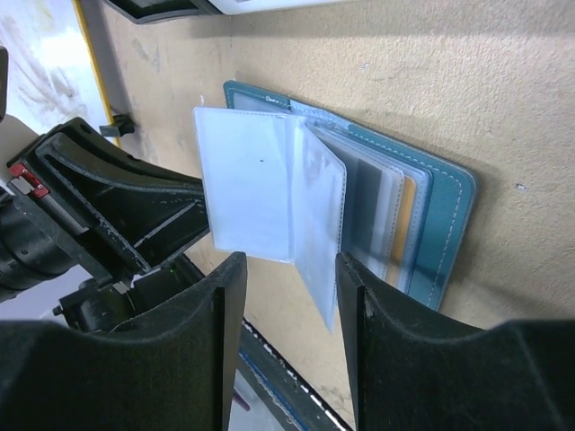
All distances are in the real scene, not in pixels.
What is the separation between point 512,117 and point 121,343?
113mm

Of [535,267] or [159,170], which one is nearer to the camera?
[535,267]

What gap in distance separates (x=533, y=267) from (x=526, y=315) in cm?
2.0

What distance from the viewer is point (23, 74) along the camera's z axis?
43.2 cm

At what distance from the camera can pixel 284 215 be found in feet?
0.694

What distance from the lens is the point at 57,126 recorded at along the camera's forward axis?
0.706 ft

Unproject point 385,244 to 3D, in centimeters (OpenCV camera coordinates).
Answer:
(4.0, 1.0, 15.2)

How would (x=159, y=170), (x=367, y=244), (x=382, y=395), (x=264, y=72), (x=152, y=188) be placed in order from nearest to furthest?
(x=382, y=395), (x=367, y=244), (x=264, y=72), (x=152, y=188), (x=159, y=170)

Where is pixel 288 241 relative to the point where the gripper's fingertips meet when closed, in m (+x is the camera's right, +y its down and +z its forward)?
(-0.002, -0.003, 0.070)

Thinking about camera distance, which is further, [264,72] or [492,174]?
[264,72]

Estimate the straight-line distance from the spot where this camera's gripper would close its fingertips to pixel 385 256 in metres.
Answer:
0.042

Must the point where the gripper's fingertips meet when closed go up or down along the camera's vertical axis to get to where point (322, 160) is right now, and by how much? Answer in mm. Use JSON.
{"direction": "up", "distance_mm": 42}

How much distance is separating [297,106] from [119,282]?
0.153 meters

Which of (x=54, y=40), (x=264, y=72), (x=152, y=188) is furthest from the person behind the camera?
(x=54, y=40)

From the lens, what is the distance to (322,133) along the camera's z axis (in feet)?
0.534

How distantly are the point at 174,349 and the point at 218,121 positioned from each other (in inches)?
5.91

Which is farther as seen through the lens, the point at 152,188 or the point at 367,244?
the point at 152,188

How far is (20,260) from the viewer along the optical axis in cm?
21.3

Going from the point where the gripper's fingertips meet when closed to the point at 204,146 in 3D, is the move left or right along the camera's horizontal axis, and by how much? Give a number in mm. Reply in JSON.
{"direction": "left", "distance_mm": 50}

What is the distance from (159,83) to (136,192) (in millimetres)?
155

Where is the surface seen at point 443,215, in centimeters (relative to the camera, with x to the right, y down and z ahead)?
(5.3, -0.2, 12.5)

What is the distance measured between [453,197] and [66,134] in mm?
213

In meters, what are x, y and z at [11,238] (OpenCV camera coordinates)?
(-0.169, 0.011, 0.209)

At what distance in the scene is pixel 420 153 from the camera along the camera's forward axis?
0.127 metres

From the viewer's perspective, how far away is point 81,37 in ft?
1.258

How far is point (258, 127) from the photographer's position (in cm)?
18.7

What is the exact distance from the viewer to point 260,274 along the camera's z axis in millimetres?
299
